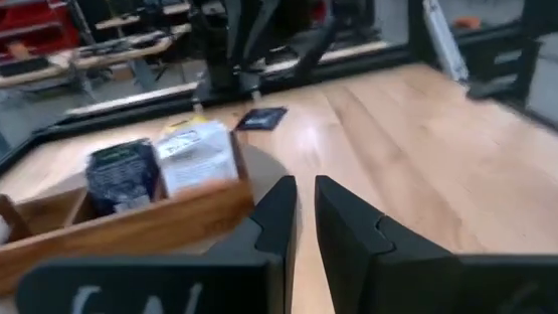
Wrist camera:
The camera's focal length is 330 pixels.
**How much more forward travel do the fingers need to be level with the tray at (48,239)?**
12.2 cm

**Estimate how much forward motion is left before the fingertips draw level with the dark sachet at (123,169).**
18.6 cm

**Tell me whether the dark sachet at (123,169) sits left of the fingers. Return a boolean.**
true

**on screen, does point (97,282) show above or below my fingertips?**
below

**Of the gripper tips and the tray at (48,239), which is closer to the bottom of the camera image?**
the tray at (48,239)

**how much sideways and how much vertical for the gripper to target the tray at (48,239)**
left: 19.7 cm; down: 11.4 cm

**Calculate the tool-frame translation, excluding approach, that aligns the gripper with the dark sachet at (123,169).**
left: 15.8 cm; down: 8.2 cm

